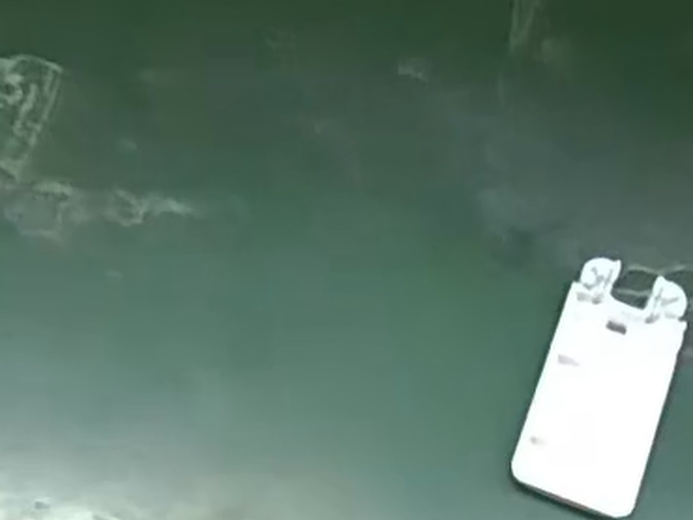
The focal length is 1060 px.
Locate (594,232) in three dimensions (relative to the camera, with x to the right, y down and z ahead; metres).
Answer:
(0.101, -0.011, 0.428)

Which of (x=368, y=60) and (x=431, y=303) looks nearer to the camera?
(x=431, y=303)

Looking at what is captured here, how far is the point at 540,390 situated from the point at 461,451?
38mm

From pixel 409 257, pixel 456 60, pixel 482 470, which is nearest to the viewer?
pixel 482 470

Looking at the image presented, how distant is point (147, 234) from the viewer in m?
0.43

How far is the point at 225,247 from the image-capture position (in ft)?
1.40

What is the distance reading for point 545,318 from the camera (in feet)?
1.33

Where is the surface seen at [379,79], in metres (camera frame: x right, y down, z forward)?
(0.014, -0.078, 0.461)

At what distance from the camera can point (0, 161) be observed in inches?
17.53

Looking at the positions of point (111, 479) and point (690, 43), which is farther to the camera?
point (690, 43)

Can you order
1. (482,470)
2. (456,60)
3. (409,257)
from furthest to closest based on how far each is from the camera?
(456,60), (409,257), (482,470)

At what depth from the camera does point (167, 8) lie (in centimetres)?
47.1

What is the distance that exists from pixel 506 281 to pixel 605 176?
0.07m

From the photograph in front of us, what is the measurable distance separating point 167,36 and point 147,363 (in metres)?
0.15

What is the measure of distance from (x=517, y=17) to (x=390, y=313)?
15.5cm

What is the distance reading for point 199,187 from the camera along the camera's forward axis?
1.440 feet

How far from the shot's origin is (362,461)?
389 mm

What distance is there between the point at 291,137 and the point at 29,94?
114mm

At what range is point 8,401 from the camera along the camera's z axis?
403mm

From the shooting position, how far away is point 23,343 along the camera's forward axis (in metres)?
0.41

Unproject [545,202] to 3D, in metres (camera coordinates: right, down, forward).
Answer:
(0.082, -0.023, 0.434)

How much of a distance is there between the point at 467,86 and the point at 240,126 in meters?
0.10

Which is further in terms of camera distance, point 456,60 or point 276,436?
point 456,60
